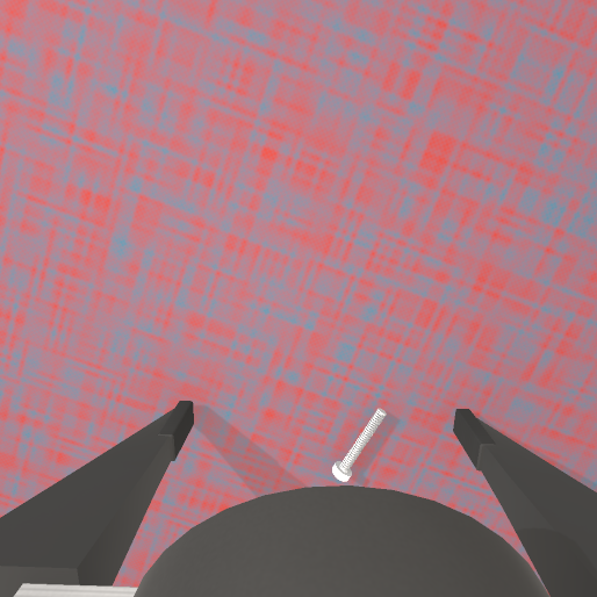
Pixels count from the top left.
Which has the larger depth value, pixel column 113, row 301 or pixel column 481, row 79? pixel column 113, row 301
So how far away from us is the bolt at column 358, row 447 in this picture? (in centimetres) 14.6 centimeters
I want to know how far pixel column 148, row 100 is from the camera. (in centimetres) 12.7 centimeters
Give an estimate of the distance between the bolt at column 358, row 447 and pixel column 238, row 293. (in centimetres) 7.5 centimeters
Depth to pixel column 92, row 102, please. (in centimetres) 12.8 centimeters
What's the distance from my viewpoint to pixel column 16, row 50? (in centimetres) 12.5 centimeters
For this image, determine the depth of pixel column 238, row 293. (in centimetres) 14.0 centimeters
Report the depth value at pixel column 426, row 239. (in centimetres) 13.4 centimeters
